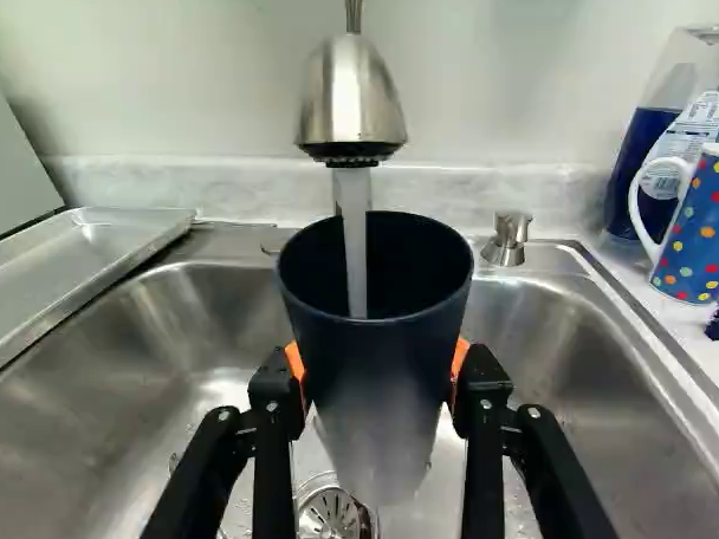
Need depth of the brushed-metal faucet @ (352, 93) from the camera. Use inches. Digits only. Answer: 4.7
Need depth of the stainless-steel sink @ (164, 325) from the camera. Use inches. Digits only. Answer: 14.6
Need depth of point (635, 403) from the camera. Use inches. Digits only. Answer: 8.2
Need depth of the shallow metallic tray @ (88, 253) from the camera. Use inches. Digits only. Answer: 15.6
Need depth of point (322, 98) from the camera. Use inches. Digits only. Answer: 4.9
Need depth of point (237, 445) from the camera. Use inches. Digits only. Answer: 4.4
